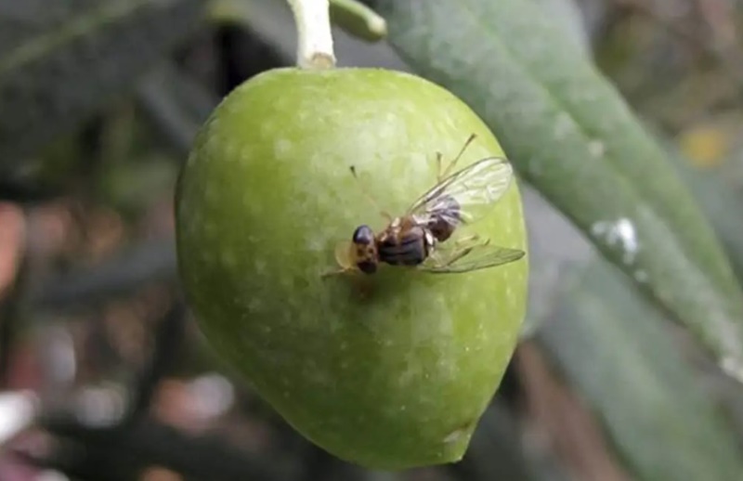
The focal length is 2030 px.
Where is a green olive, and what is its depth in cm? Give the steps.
Pixel: (355, 322)
Edge pixels: (266, 74), (430, 464)
Size in the image = √((430 − 266)² + (464 − 74)²) = 423 px
Physical size ≈ 2.1 cm
Distance = focal length × physical size ÷ size in the image = 2030 × 2.1 ÷ 423 = 10.1 cm
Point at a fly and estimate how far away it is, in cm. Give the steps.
Pixel: (436, 225)
Edge pixels: (329, 273), (513, 175)
Size in the image = √((513 − 329)² + (273 − 175)²) = 208 px
Physical size ≈ 1.0 cm
Distance = focal length × physical size ÷ size in the image = 2030 × 1.0 ÷ 208 = 9.8 cm
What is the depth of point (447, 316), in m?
0.098
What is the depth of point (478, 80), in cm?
12.5
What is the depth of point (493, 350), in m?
0.101
